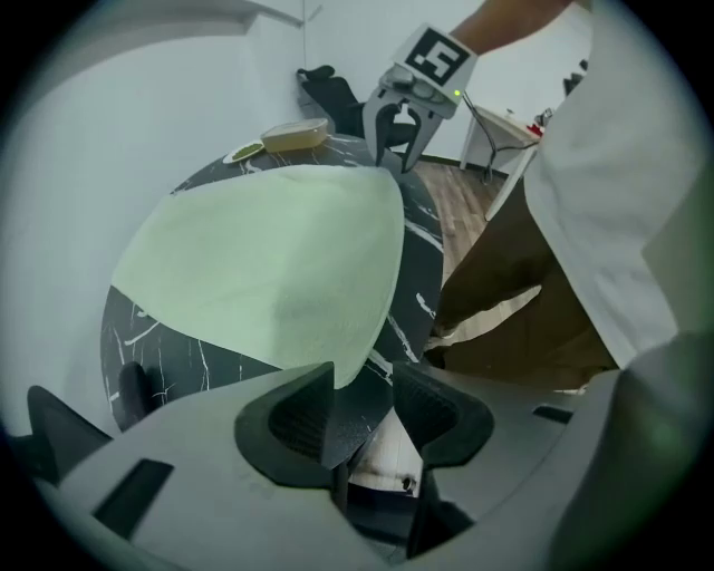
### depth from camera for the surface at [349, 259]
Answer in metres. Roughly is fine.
0.17 m.

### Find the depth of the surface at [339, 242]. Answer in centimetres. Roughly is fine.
18 cm.

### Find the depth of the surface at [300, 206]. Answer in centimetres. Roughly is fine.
21 cm.

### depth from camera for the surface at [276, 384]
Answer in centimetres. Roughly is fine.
6 cm.

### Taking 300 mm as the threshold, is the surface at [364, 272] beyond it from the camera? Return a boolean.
False

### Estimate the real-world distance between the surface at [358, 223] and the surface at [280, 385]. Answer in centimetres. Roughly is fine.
18 cm.

